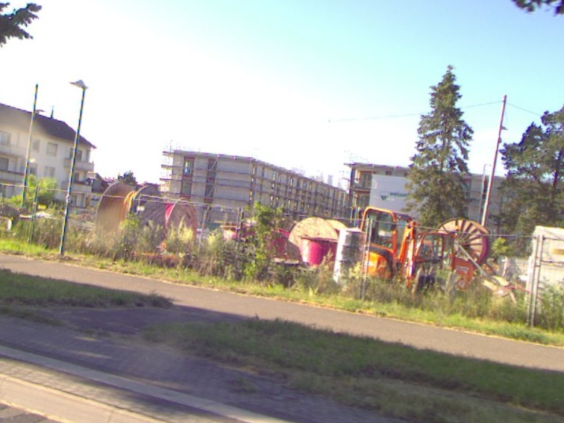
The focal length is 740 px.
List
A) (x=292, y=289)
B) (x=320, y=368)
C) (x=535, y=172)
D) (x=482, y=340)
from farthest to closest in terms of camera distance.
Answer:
1. (x=535, y=172)
2. (x=292, y=289)
3. (x=482, y=340)
4. (x=320, y=368)

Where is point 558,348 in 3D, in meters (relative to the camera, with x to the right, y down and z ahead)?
(4.91, 2.38, 13.84)

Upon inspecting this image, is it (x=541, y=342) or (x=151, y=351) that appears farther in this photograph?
(x=541, y=342)

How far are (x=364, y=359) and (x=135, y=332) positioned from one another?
9.15 feet

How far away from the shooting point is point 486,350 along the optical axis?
12612 mm

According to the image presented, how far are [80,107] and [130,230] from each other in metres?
3.47

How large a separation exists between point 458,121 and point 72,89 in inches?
2332

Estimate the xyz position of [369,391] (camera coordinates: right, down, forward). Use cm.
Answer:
(80, 162, 696)

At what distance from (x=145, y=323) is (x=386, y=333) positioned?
5.05 m

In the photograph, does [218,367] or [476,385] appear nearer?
[218,367]

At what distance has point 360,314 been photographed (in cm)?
1538

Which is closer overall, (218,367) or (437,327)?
(218,367)

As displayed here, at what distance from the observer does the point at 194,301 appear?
14.4 meters

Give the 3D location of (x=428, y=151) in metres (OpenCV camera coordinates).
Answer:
(14.19, -5.65, 75.09)

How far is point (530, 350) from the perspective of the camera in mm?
13181

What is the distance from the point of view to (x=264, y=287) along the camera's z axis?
18019 millimetres

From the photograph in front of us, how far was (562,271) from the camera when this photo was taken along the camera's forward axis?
16961mm

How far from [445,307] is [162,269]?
743 centimetres

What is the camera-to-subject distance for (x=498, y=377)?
8.89 m

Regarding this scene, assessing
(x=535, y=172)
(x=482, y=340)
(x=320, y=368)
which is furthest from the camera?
(x=535, y=172)

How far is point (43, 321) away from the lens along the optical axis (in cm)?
829

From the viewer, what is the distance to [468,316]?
52.4ft

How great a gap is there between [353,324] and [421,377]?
548 cm
